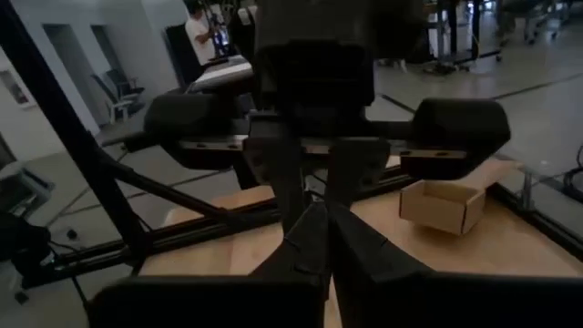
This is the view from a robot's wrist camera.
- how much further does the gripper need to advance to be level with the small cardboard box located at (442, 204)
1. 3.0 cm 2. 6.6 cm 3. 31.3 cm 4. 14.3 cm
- 3.
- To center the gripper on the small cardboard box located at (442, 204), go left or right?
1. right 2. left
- 1.
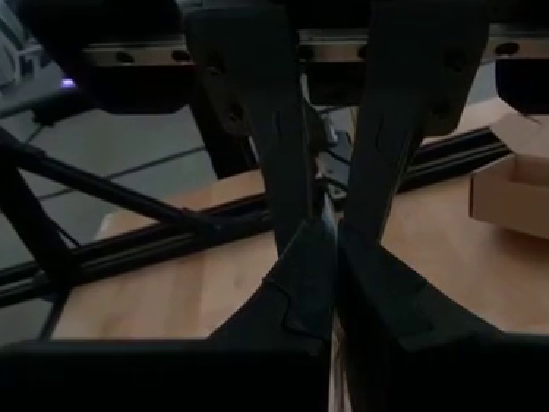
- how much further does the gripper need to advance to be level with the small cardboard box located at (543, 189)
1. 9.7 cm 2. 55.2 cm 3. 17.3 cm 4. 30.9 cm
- 4.
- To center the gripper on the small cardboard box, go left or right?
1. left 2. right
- 2.
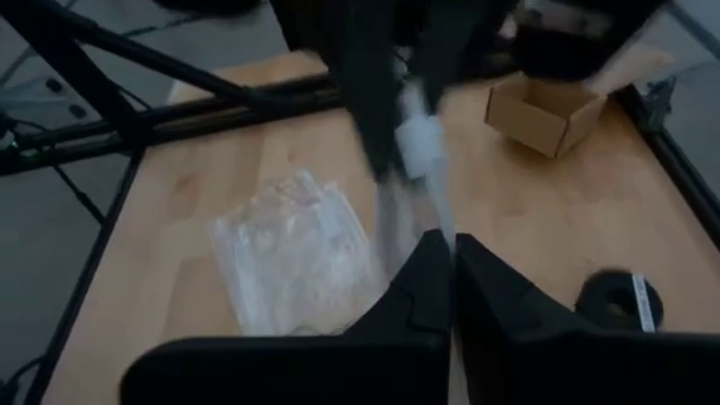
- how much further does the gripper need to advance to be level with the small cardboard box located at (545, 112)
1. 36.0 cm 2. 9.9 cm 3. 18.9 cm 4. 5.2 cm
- 1.
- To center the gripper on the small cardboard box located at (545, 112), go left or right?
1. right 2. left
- 1.
